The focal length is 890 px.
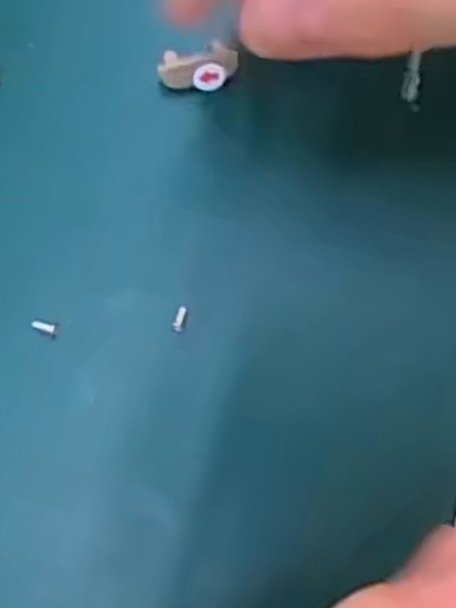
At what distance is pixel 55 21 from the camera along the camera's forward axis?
0.228 meters

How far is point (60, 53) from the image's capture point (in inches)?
9.04

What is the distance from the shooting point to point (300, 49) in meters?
0.177

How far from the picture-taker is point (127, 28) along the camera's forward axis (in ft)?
0.751

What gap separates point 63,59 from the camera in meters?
0.230

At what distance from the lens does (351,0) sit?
0.557ft

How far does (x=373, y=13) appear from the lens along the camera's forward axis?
170mm

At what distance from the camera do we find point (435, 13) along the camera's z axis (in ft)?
0.555

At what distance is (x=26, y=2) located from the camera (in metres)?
0.229
